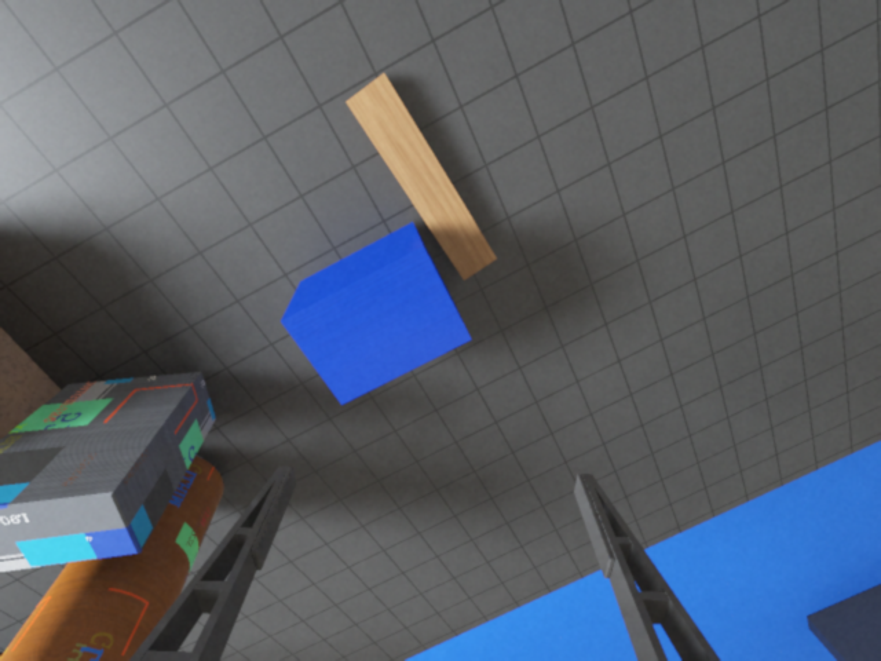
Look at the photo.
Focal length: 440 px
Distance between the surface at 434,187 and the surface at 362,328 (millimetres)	82
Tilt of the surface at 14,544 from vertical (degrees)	90
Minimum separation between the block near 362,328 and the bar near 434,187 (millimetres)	6
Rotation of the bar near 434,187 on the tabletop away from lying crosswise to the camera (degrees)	57
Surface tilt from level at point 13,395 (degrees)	90
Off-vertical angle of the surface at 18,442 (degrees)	0
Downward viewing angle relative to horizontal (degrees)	65
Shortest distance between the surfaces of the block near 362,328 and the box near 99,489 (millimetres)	78
